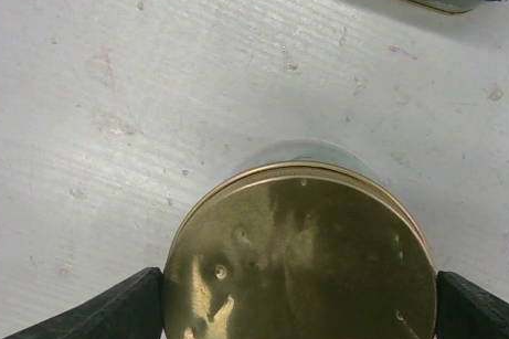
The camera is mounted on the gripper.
my fingertips and the gold lid at pixel column 299, row 287: how far apart in centimeters? Digits only. -> 1.5
